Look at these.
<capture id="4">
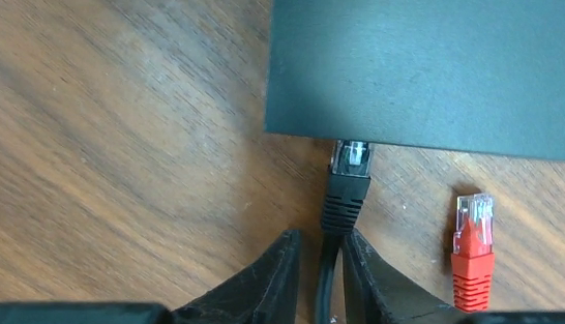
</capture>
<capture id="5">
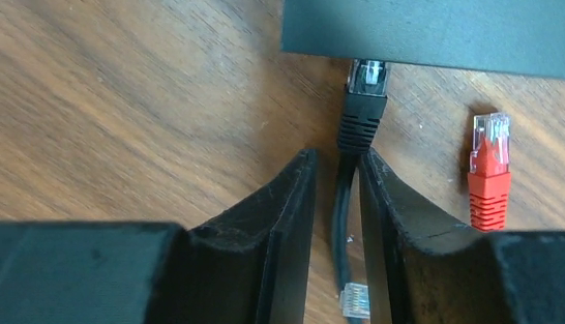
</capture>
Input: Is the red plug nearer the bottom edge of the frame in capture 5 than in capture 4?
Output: no
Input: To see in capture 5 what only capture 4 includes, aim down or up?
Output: up
